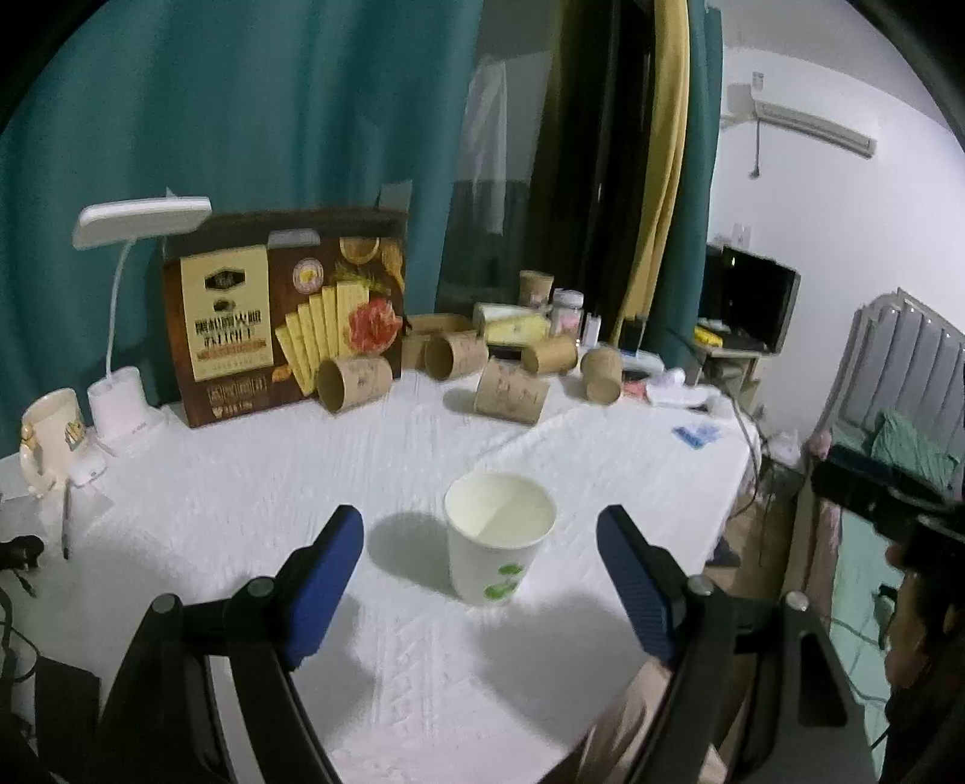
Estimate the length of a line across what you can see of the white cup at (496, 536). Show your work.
Real span ≈ 6.4 cm
Edges: (448, 541), (548, 532)
Span in pixels = √((548 − 448)² + (541 − 532)²) = 100 px
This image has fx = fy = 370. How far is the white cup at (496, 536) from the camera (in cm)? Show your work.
Distance = focal length × real span ÷ span in pixels = 370 × 6.4 ÷ 100 = 23.7 cm
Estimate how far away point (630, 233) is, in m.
1.055
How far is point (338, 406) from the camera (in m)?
0.469
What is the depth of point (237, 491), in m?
0.309
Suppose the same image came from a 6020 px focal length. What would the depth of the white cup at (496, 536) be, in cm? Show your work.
Distance = focal length × real span ÷ span in pixels = 6020 × 6.4 ÷ 100 = 385.3 cm
